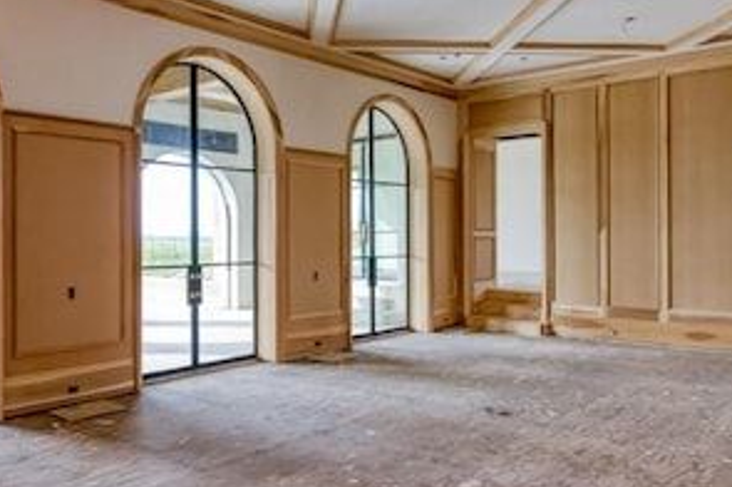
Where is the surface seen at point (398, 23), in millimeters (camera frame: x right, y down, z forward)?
(316, -2264, 7033)

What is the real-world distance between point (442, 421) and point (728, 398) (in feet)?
8.39

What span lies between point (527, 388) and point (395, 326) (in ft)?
12.3

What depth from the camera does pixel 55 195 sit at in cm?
533

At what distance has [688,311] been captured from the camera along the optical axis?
27.5 feet

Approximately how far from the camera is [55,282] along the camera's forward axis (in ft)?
17.6

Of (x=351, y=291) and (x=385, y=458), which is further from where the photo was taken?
(x=351, y=291)

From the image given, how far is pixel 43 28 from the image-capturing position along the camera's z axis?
5268 millimetres

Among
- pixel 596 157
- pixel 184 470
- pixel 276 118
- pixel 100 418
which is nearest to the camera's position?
pixel 184 470

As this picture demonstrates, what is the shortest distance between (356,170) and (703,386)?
4.80 meters

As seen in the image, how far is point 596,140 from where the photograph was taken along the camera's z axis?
9003 mm

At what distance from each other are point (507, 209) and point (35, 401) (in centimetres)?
1205

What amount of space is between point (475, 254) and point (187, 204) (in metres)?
4.88

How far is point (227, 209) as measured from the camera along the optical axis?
8420 millimetres

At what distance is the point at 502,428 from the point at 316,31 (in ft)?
14.6

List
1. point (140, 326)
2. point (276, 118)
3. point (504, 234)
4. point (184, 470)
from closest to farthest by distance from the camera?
point (184, 470), point (140, 326), point (276, 118), point (504, 234)

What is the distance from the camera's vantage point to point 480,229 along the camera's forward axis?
33.9ft

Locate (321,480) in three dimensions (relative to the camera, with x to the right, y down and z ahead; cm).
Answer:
(-26, 132, 383)

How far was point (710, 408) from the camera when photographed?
5518 millimetres

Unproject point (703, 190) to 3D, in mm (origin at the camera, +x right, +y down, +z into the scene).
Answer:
(3977, -638, 8305)

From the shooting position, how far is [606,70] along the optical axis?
8850 mm

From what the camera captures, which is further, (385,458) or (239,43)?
(239,43)

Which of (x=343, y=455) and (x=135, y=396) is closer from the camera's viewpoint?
(x=343, y=455)
